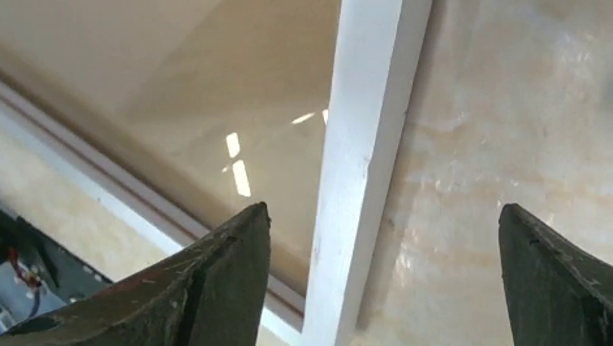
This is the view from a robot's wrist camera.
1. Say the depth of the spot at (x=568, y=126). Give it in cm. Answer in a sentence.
From the viewpoint of this photo, the spot at (x=568, y=126) is 16.1 cm away.
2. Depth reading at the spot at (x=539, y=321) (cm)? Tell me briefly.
The camera depth at the spot at (x=539, y=321) is 10.3 cm.
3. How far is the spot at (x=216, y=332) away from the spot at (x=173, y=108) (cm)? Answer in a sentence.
The direct distance between the spot at (x=216, y=332) and the spot at (x=173, y=108) works out to 22.1 cm.
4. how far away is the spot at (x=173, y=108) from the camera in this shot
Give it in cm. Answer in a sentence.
Looking through the camera, the spot at (x=173, y=108) is about 31.2 cm away.
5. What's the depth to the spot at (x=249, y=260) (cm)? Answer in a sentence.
The distance from the camera to the spot at (x=249, y=260) is 12.9 cm.
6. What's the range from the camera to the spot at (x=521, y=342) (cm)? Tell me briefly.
The spot at (x=521, y=342) is at a depth of 11.9 cm.
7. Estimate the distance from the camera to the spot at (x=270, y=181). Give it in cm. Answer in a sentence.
The z-distance from the camera to the spot at (x=270, y=181) is 29.1 cm.
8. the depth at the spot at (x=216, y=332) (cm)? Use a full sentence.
The distance from the camera to the spot at (x=216, y=332) comes out to 10.7 cm.
